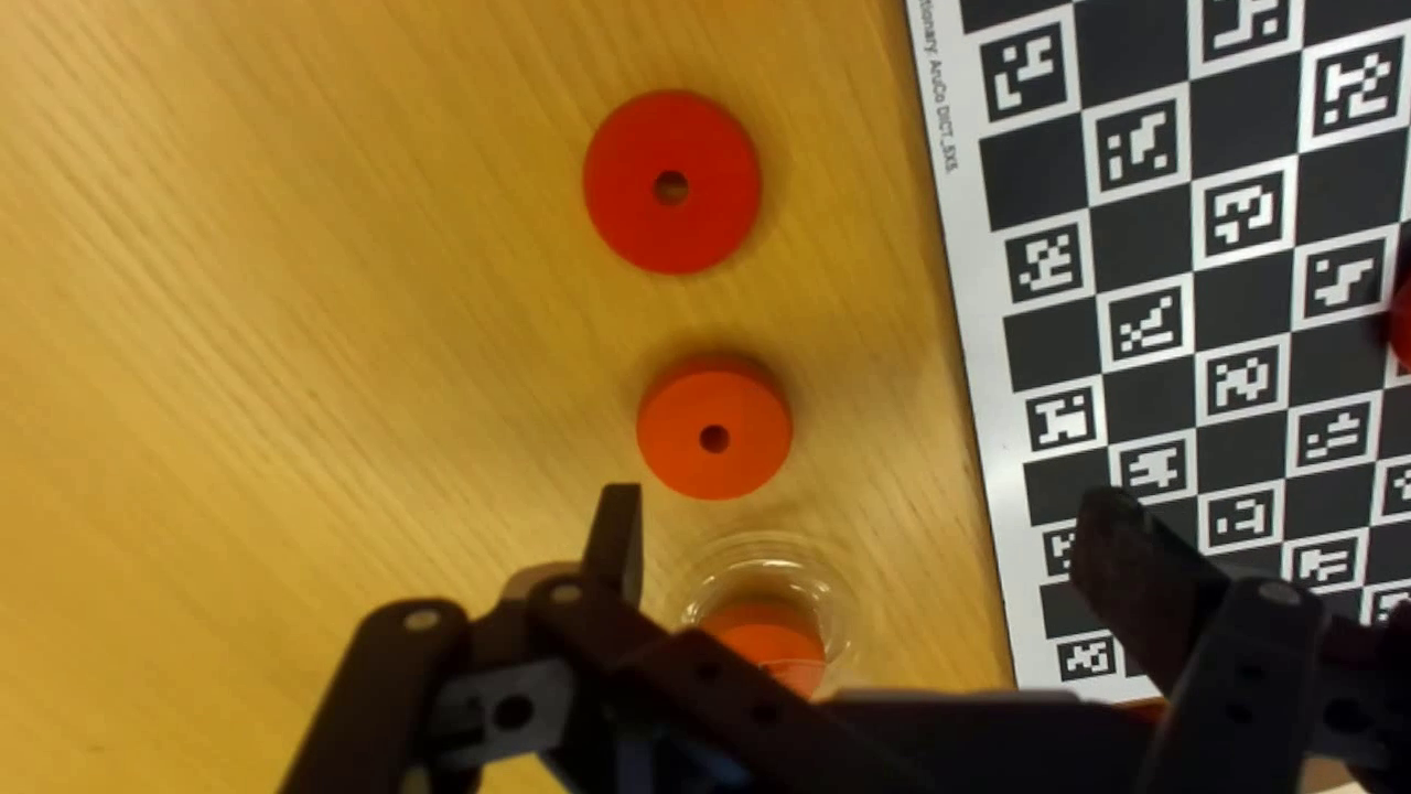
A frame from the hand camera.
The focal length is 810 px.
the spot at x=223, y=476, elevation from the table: 0.000 m
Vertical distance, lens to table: 0.176 m
